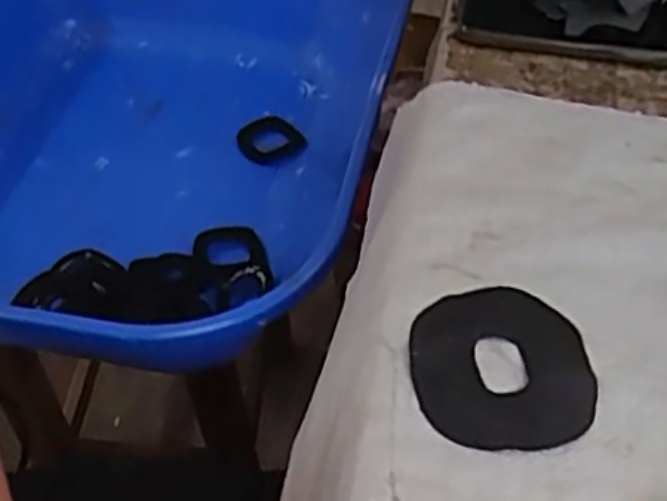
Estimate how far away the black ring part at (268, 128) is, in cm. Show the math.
Edge pixels: (241, 152), (296, 128)
Real size ~ 6.2 cm
Size in pixels = sqrt((296 - 241)**2 + (152 - 128)**2) = 60 px
Focal length ~ 840 px
Distance = focal length * real size / size in pixels = 840 * 6.2 / 60 = 86.8 cm
